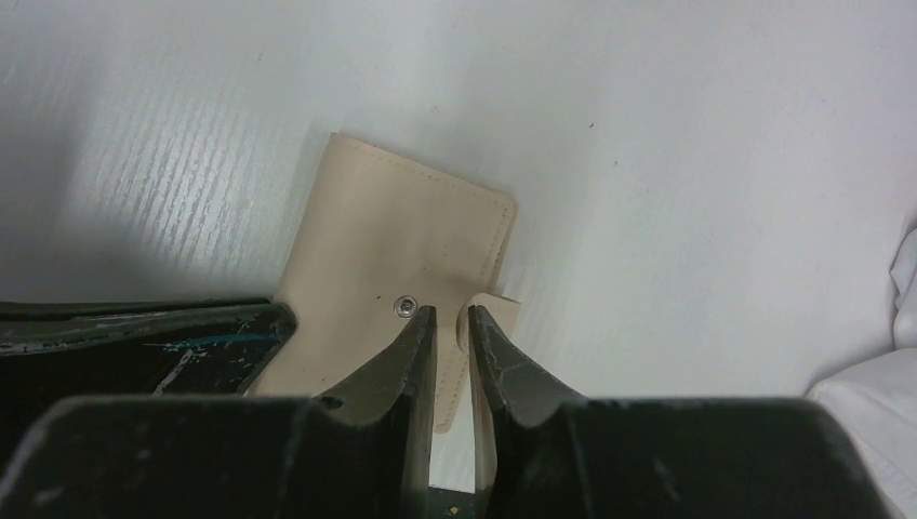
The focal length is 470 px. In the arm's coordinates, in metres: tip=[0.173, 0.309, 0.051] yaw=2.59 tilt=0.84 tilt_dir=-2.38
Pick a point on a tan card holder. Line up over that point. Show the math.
Tan card holder: at (406, 227)
Where the gripper would land: (431, 299)
Offset right in the image ≈ -0.010 m
Offset up in the image ≈ 0.027 m
Image right, in the arm's axes = (cos(yaw), sin(yaw)) = (cos(2.59), sin(2.59)) = (-0.852, 0.524)
Image up, in the arm's axes = (-sin(yaw), cos(yaw)) = (-0.524, -0.852)
Move = offset right * image right + offset up * image up = -0.010 * (-0.852, 0.524) + 0.027 * (-0.524, -0.852) = (-0.006, -0.028) m
Target = tip + move = (0.173, 0.309) + (-0.006, -0.028) = (0.167, 0.281) m
Distance to move = sqrt((-0.006)^2 + (-0.028)^2) = 0.029 m
Lined up before the move (within 0.02 m)? 0.029 >= 0.02, so no
